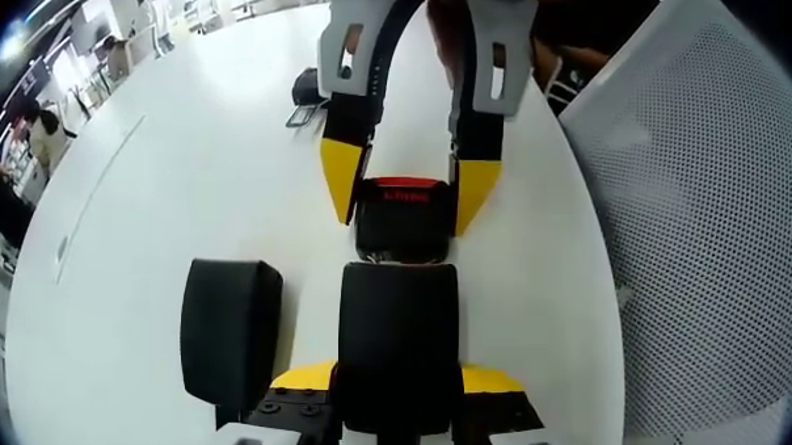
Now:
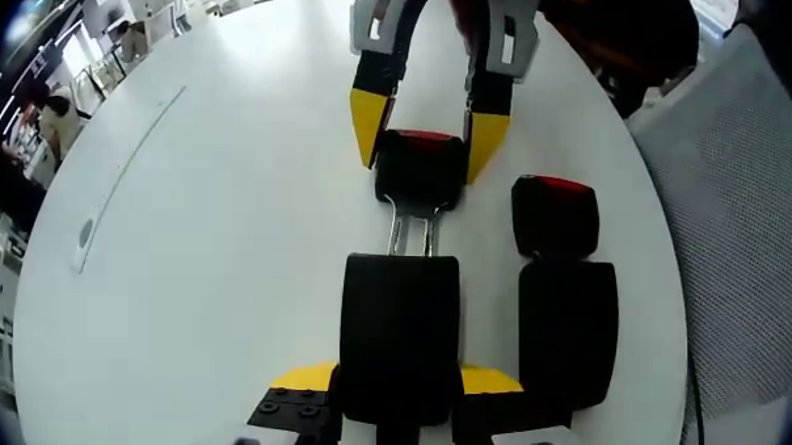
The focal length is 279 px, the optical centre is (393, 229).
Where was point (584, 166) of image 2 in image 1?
hidden
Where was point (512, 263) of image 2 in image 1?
hidden
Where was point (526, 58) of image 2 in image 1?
moved
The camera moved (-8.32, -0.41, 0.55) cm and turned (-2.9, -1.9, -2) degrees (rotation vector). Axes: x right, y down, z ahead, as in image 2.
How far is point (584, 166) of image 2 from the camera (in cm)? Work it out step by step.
Same point in image 1: hidden, so can't triangulate
Estimated depth ~ 17.9 cm
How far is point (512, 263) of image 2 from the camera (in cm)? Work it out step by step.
Same point in image 1: hidden, so can't triangulate
Estimated depth ~ 14.4 cm
